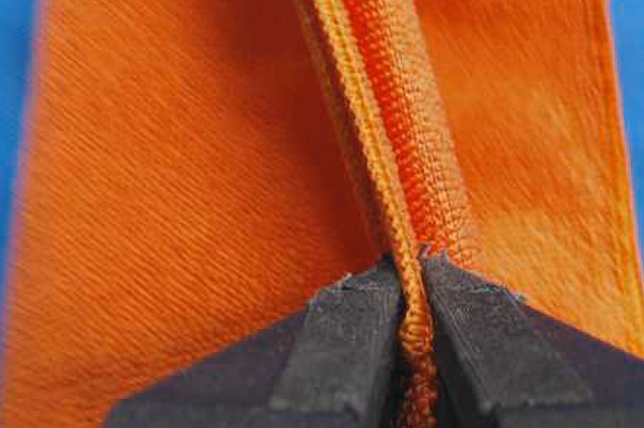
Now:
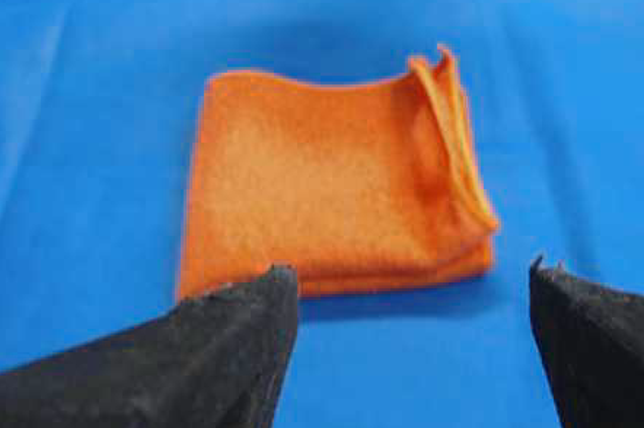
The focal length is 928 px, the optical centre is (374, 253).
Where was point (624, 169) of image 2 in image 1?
out of view
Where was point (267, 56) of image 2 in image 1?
out of view
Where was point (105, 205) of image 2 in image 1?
out of view
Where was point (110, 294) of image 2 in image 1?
out of view
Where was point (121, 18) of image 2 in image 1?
out of view
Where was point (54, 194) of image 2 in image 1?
out of view
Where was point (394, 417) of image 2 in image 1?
out of view
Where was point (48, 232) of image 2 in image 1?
out of view
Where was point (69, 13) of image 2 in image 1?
out of view
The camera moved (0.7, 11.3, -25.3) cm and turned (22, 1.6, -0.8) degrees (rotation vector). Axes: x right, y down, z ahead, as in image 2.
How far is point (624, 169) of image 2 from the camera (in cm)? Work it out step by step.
In image 1: out of view, so can't triangulate
Depth: about 45.8 cm
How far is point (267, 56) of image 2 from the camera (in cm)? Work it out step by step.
In image 1: out of view, so can't triangulate
Depth: about 54.0 cm
